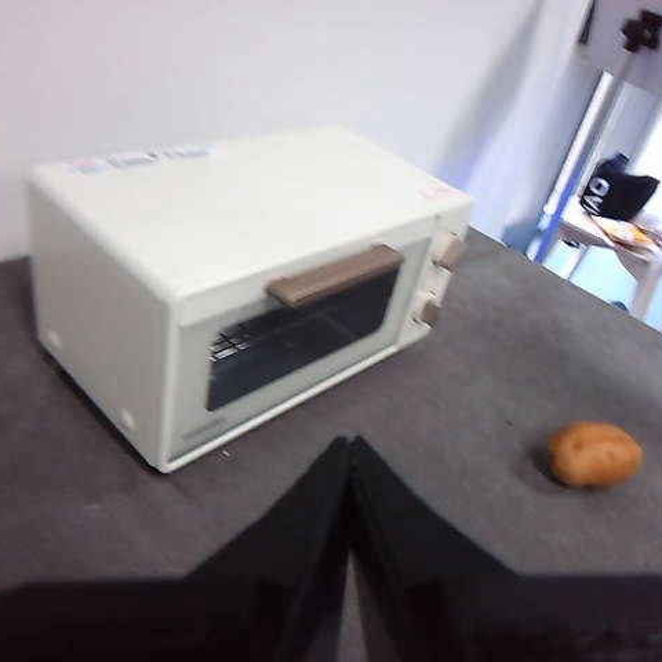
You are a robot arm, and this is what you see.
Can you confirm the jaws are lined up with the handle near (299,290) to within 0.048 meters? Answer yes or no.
No
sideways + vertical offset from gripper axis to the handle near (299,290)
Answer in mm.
36 millimeters to the left; 61 millimeters down
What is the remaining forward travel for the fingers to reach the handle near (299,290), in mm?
~335 millimeters
